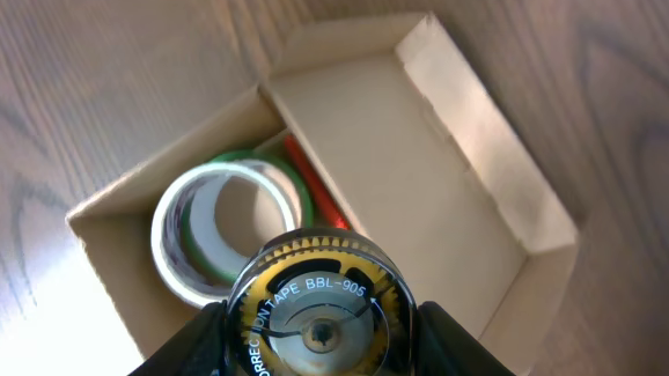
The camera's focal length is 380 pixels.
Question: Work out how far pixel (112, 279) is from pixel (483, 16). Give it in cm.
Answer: 33 cm

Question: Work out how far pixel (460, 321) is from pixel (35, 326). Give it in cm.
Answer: 34 cm

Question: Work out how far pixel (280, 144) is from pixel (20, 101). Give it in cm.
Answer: 23 cm

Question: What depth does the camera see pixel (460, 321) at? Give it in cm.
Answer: 21 cm

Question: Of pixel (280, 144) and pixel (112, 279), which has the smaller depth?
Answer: Pixel (112, 279)

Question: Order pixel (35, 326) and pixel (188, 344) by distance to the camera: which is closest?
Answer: Pixel (188, 344)

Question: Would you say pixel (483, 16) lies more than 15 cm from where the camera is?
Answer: Yes

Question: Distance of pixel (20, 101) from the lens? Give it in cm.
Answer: 31 cm

